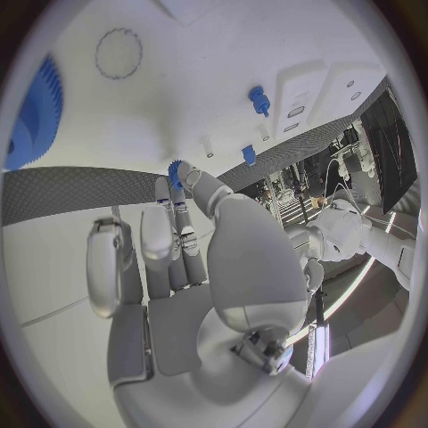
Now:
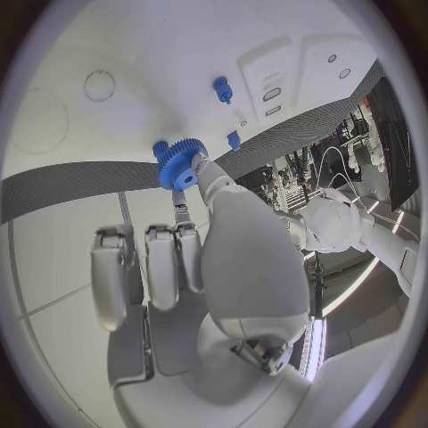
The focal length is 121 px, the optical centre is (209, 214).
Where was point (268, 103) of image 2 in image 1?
[290, 120]
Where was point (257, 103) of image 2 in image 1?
[281, 119]
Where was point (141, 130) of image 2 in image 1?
[157, 134]
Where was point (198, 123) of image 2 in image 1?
[220, 134]
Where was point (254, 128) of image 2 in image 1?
[268, 143]
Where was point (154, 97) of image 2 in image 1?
[184, 93]
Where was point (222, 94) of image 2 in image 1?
[261, 105]
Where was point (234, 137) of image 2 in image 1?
[249, 151]
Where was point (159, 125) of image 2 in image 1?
[179, 130]
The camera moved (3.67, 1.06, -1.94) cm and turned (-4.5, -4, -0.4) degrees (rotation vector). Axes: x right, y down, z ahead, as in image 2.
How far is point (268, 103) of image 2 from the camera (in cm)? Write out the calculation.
Same point in image 1: (290, 120)
Lens distortion: too large to triangulate
Depth: about 12.3 cm
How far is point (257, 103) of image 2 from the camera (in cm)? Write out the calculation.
Same point in image 1: (281, 119)
Lens distortion: too large to triangulate
Depth: about 12.1 cm
